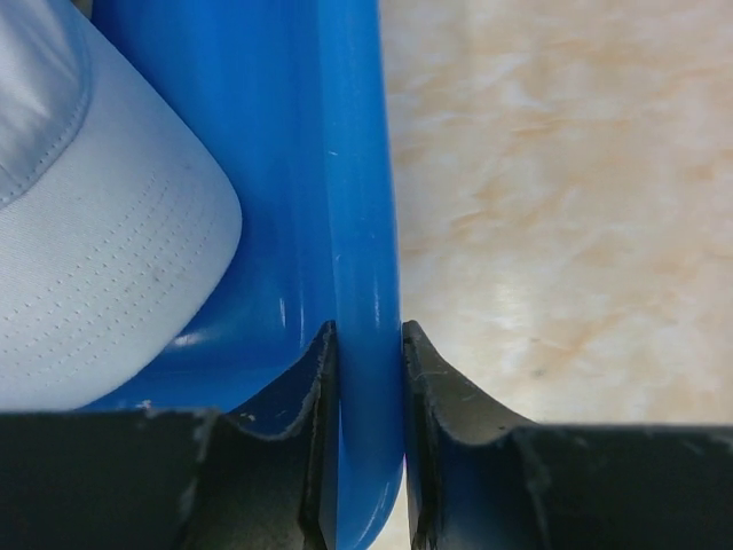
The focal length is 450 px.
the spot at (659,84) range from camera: 25.2 centimetres
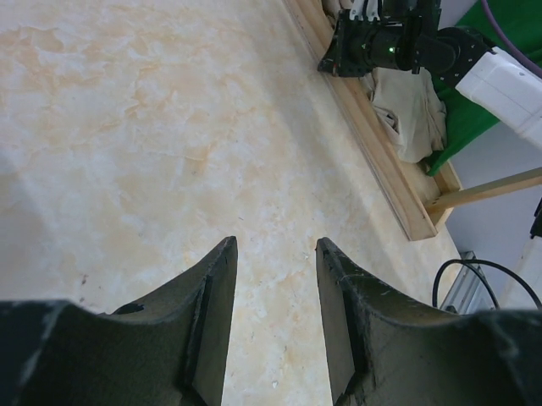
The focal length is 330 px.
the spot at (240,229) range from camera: 42.4 centimetres
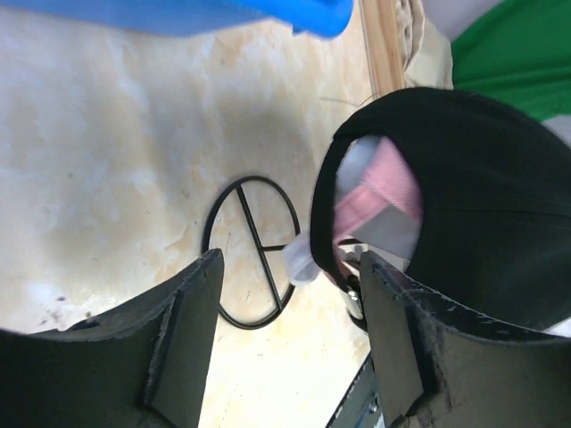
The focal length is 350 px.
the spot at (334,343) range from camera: 46.3 centimetres
